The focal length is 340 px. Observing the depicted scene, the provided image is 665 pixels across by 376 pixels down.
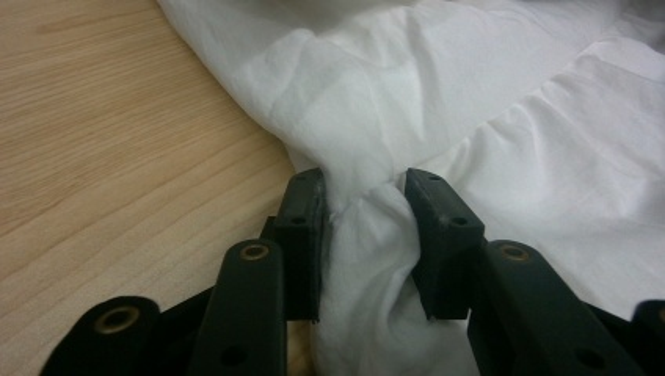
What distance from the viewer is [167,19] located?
160 millimetres

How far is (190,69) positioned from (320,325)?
119mm

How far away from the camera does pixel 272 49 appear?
12.3 cm

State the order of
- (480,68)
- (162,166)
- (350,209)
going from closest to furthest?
(350,209) < (162,166) < (480,68)

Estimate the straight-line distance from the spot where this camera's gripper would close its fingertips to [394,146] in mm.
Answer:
24

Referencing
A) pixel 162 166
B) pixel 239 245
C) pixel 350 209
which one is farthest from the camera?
pixel 162 166

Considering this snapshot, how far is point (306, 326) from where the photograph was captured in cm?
8.5

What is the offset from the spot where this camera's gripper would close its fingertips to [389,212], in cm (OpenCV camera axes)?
(0.6, -0.1, -1.8)

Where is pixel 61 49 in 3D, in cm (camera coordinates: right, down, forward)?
(-11.7, -6.0, 14.5)

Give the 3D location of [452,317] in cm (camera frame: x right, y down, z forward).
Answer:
(2.8, 3.0, 7.8)

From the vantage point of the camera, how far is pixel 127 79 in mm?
140

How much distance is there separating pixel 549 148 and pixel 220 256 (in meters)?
0.13

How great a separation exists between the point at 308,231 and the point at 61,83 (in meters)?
0.13

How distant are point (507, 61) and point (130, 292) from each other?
0.18m

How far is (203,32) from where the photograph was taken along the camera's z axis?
5.30 inches

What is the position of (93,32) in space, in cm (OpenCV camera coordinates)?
(-10.8, -7.1, 15.2)

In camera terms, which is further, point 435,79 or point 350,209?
point 435,79

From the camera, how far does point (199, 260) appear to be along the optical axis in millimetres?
105

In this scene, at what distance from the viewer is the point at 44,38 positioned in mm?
148

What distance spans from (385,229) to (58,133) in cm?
12.3

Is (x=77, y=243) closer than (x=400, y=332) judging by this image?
No

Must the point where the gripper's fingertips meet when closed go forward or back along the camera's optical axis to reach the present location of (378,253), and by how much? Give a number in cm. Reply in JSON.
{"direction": "back", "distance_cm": 2.4}

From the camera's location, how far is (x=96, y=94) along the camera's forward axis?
134 millimetres

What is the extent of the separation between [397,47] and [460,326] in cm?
10.9

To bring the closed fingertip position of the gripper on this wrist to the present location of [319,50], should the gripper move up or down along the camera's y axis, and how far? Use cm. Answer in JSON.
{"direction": "up", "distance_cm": 5.7}

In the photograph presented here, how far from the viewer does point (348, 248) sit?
0.297 ft
